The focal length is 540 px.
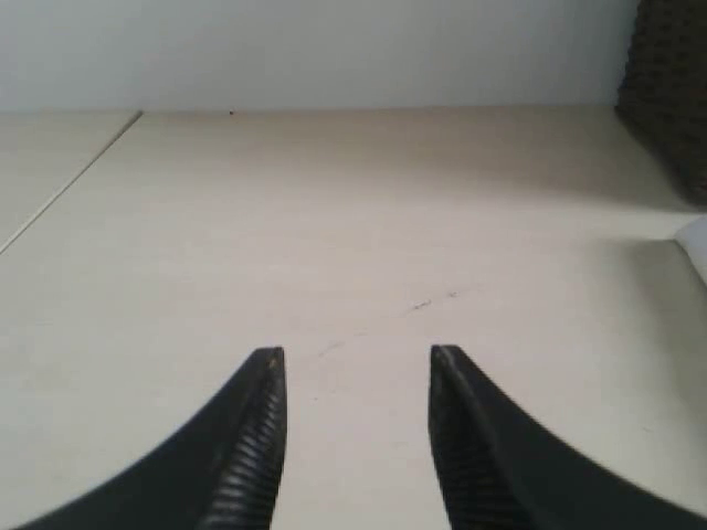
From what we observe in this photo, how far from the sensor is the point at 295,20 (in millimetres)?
618

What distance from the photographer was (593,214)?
0.460 m

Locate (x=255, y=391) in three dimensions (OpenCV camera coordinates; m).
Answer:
(-0.017, 0.026, 0.094)

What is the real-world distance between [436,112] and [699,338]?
1.296 ft

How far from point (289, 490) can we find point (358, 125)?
0.446m

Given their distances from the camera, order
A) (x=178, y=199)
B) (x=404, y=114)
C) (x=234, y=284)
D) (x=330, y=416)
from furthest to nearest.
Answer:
(x=404, y=114), (x=178, y=199), (x=234, y=284), (x=330, y=416)

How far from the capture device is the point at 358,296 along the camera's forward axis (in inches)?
15.55

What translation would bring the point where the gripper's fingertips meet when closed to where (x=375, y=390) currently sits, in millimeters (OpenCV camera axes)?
(12, 58, 206)

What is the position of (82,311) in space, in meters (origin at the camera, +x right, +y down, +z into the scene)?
(-0.196, 0.052, 0.400)

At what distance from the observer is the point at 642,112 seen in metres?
0.551

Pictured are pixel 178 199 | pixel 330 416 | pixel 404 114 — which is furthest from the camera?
pixel 404 114

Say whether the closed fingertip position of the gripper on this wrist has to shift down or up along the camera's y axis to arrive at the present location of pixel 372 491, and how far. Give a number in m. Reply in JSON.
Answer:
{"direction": "down", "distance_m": 0.095}

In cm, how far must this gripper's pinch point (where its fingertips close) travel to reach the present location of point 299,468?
19.3

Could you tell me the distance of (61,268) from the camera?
444mm

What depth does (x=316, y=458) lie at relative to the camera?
0.292 m

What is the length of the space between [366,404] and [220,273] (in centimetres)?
17.0

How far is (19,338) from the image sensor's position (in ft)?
1.252

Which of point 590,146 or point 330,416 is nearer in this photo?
point 330,416

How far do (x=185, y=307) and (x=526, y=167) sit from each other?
0.344 metres

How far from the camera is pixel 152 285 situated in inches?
16.54

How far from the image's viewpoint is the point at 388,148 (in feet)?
1.918

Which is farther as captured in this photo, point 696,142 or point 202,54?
point 202,54

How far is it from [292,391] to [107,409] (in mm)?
110

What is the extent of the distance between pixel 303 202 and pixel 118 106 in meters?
0.357

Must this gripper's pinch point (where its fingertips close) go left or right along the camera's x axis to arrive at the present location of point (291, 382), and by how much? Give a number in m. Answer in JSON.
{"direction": "left", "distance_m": 0.039}

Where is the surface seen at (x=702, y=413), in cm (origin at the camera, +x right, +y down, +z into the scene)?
(19.2, 9.5, 30.0)

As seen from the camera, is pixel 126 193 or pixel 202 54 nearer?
pixel 126 193
